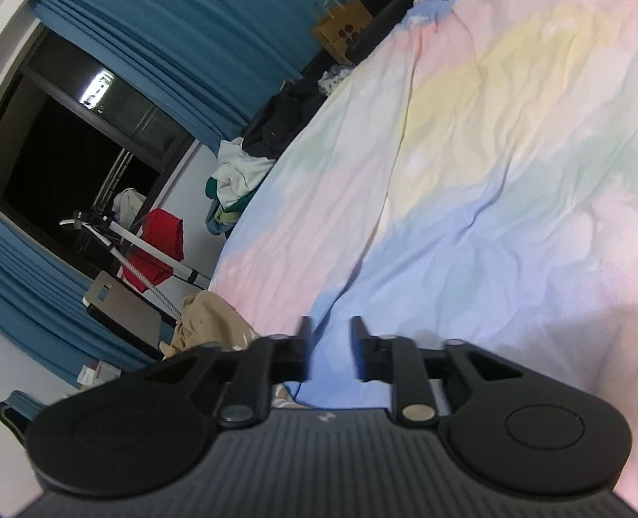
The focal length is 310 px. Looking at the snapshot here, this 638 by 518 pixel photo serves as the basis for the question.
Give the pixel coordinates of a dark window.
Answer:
[52, 158]

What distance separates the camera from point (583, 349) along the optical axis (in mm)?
111

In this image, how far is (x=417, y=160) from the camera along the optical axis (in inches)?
11.94

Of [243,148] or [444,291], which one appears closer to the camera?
[444,291]

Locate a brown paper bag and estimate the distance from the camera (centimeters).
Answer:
(342, 31), 114.3 centimeters

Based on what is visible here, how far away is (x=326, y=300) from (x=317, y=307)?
0.042 ft

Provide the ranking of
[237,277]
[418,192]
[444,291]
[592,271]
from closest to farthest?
[592,271] < [444,291] < [418,192] < [237,277]

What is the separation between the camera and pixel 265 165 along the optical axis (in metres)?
1.022

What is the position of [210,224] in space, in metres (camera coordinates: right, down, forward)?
(-0.495, -0.154, 1.348)

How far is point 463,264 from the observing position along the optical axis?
0.205 meters

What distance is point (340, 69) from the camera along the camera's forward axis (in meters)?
1.156

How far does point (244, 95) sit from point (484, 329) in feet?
4.862

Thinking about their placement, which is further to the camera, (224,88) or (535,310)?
(224,88)

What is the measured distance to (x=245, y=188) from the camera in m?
1.066

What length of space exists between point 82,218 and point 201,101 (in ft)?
2.522

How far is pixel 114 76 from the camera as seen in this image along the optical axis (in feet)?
4.081

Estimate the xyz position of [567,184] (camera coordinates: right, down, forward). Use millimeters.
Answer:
(171, -51, 158)

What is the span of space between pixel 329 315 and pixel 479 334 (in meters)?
0.156

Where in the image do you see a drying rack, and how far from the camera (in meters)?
[145, 246], 1.023 meters

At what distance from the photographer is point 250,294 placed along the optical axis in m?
0.429
